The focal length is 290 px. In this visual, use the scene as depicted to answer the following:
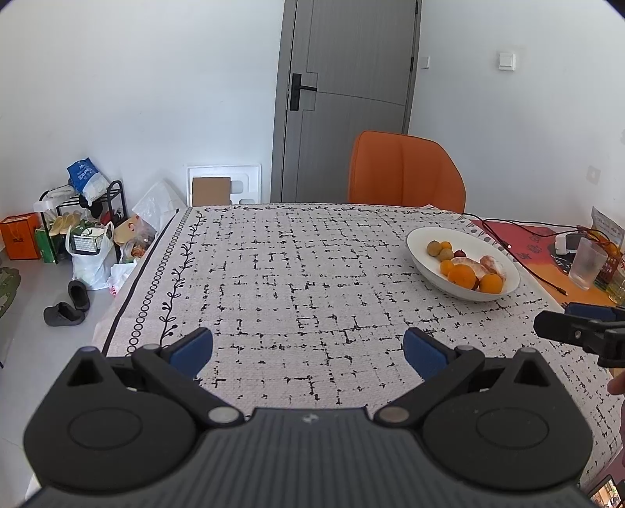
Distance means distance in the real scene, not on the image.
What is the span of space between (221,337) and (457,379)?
0.864ft

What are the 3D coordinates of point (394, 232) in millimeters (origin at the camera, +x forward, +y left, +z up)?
(548, -164, 55)

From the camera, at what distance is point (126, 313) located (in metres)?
0.295

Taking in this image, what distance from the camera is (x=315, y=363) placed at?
0.276 meters

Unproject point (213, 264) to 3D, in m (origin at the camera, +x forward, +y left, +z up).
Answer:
(0.406, 0.141, -0.005)

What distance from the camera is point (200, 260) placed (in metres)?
0.412

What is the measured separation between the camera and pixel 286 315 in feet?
1.088

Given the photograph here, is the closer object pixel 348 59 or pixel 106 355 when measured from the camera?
pixel 106 355

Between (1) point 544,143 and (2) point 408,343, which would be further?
(1) point 544,143

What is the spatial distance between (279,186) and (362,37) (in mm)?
1131

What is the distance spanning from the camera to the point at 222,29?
4.064 feet

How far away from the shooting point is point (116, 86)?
125.1 cm

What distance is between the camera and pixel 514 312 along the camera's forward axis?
0.362 metres

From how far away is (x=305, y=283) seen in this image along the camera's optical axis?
15.09 inches

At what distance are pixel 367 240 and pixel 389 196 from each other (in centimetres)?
48.2

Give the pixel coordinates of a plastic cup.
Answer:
(587, 263)

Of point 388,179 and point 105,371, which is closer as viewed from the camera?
point 105,371

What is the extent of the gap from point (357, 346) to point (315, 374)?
6.1cm
